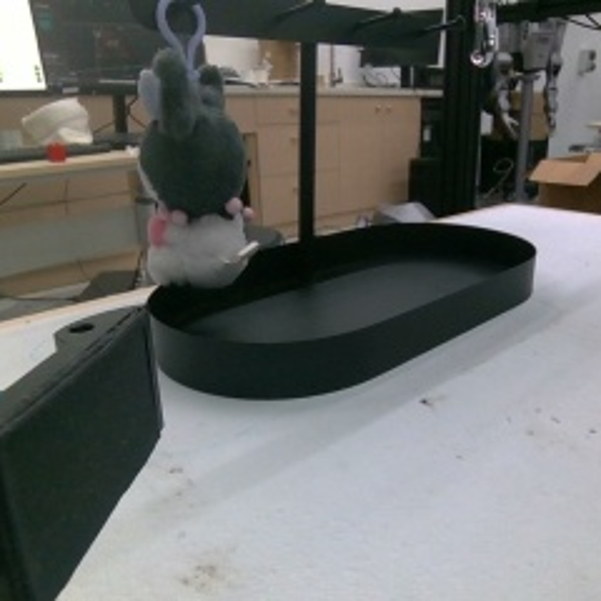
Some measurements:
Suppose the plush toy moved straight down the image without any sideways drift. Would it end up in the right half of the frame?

no

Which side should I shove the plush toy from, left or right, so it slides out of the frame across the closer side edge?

right

